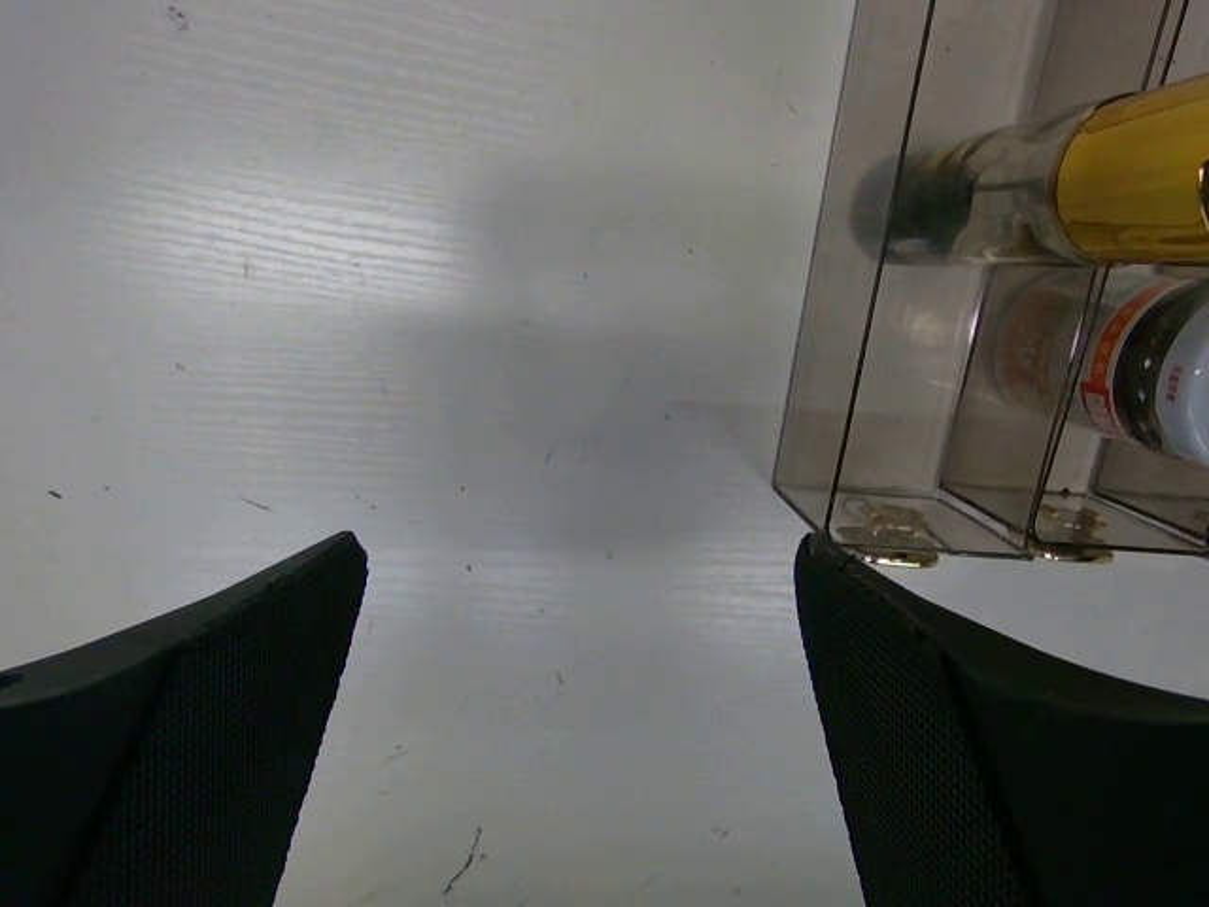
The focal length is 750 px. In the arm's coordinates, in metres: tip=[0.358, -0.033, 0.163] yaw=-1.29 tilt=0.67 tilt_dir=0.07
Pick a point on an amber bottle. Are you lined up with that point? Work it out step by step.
Amber bottle: at (1134, 180)
Going straight down, the gripper lands at: (528, 417)
Error right in the picture ≈ 0.126 m
Error up in the picture ≈ 0.074 m
Picture right, in the arm's axes = (cos(yaw), sin(yaw)) = (cos(-1.29), sin(-1.29)) = (0.277, -0.961)
Picture up, in the arm's axes = (-sin(yaw), cos(yaw)) = (0.961, 0.277)
Move = error right * picture right + error up * picture up = 0.126 * (0.277, -0.961) + 0.074 * (0.961, 0.277) = (0.106, -0.101) m
Target = tip + move = (0.358, -0.033) + (0.106, -0.101) = (0.464, -0.134) m
Length of the move = sqrt(0.106^2 + (-0.101)^2) = 0.146 m
Lined up (within 0.02 m)? 0.146 >= 0.02, so no
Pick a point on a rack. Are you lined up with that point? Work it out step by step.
Rack: at (888, 378)
Going straight down, the gripper lands at: (528, 417)
Error right in the picture ≈ 0.153 m
Error up in the picture ≈ 0.013 m
Picture right, in the arm's axes = (cos(yaw), sin(yaw)) = (cos(-1.29), sin(-1.29)) = (0.277, -0.961)
Picture up, in the arm's axes = (-sin(yaw), cos(yaw)) = (0.961, 0.277)
Move = error right * picture right + error up * picture up = 0.153 * (0.277, -0.961) + 0.013 * (0.961, 0.277) = (0.055, -0.143) m
Target = tip + move = (0.358, -0.033) + (0.055, -0.143) = (0.413, -0.176) m
Length of the move = sqrt(0.055^2 + (-0.143)^2) = 0.153 m
Lined up (within 0.02 m)? 0.153 >= 0.02, so no
